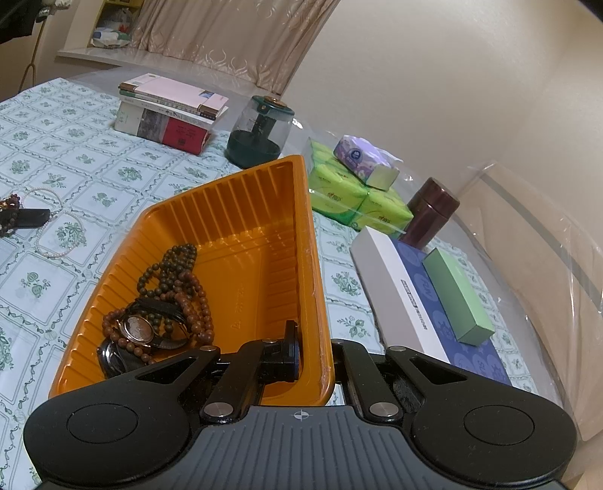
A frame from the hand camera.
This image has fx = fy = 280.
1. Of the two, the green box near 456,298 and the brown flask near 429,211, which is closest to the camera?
Out of the green box near 456,298 and the brown flask near 429,211, closest to the camera is the green box.
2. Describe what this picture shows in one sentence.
A black gripper is in front of an orange bin holding beaded jewelry and a watch, with books, a jar, tissue packs, boxes and a brown flask on the table behind it.
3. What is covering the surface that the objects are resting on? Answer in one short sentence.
The surface is covered with a white tablecloth with a green leafy pattern.
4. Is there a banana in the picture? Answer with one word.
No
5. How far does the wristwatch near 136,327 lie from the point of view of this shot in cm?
The wristwatch near 136,327 lies at roughly 20.2 cm from the camera.
